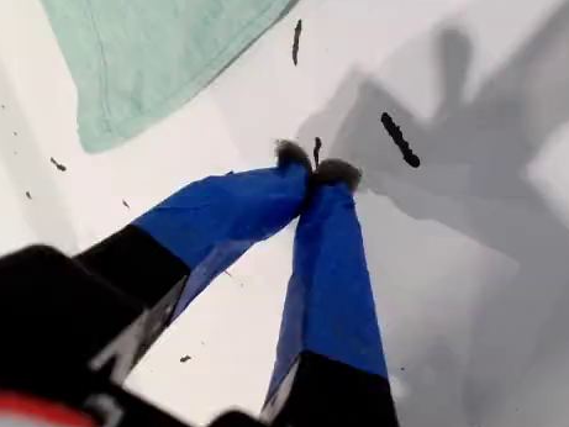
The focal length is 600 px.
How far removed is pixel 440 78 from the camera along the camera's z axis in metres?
0.159

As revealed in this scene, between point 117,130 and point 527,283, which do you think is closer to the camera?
point 527,283

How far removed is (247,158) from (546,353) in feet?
0.368

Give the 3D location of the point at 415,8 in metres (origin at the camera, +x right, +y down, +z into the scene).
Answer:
(0.034, -0.053, 0.159)

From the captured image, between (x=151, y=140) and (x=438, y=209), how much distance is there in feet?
0.410

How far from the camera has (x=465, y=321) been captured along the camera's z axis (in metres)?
0.169

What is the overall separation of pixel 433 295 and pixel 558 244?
1.54 inches

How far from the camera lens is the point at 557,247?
0.149m

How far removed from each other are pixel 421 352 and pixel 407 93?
0.077 meters

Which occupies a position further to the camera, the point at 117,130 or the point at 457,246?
the point at 117,130

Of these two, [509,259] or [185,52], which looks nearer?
[509,259]

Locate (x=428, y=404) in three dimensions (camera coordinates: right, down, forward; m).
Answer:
(0.045, 0.059, 0.184)

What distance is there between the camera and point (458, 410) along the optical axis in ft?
0.583

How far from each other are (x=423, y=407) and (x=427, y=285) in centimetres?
4.1

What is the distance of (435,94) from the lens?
161 mm

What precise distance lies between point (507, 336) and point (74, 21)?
0.672ft

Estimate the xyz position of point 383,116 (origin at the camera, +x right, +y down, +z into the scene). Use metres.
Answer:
(0.028, -0.028, 0.172)

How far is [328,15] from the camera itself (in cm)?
17.6

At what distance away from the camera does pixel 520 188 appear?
0.497 feet

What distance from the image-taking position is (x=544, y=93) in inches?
5.63

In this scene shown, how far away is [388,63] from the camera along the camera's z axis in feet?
0.549
